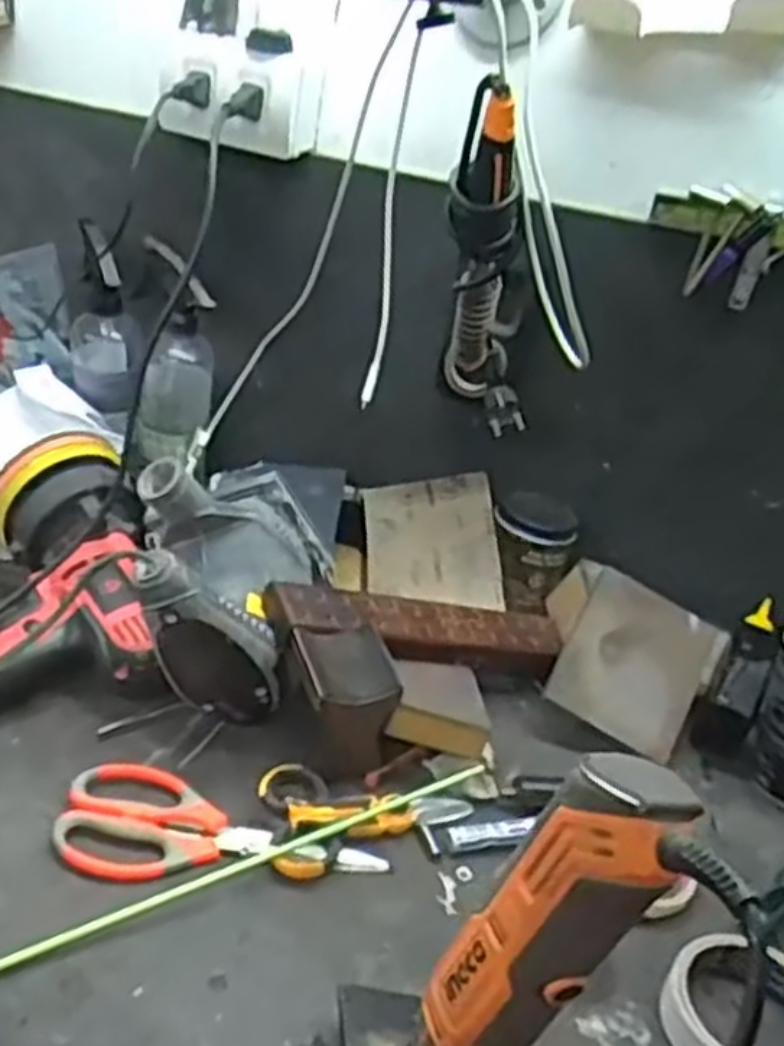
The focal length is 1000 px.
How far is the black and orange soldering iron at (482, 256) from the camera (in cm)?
69.6
